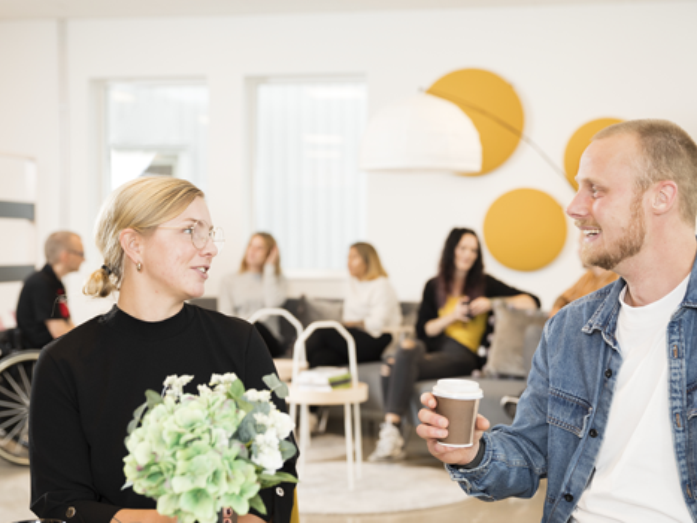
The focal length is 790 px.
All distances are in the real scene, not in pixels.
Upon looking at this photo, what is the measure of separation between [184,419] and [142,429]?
67 millimetres

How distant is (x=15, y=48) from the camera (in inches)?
266

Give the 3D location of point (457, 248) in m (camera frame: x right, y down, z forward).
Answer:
(0.69, -0.08, 5.02)

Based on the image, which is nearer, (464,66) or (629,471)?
(629,471)

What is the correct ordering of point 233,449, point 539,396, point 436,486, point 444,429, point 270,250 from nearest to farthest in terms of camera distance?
point 233,449 → point 444,429 → point 539,396 → point 436,486 → point 270,250

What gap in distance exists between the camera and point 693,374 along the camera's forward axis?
4.55 ft

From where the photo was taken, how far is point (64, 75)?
266 inches

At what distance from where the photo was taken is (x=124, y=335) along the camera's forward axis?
1.69 meters

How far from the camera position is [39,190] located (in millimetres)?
6766

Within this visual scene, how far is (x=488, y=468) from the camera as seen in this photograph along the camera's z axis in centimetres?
149

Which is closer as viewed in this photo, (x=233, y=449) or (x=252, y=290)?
(x=233, y=449)

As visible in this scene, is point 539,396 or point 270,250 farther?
point 270,250

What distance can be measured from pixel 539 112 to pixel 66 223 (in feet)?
13.1

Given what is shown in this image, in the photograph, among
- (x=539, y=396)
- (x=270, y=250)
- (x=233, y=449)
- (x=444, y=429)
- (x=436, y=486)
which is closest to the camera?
(x=233, y=449)

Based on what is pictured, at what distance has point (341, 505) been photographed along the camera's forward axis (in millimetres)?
3779

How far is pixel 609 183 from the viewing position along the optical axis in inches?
57.8

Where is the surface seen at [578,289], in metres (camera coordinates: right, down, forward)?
(1.24, 0.15, 4.28)

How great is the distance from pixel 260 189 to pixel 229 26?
135cm

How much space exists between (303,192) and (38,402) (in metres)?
5.21

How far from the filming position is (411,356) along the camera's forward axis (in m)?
4.70

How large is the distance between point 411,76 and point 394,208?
3.43ft

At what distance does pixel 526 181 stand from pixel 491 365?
1.96 m

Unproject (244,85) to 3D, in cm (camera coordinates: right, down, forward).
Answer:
(-86, -144, 657)
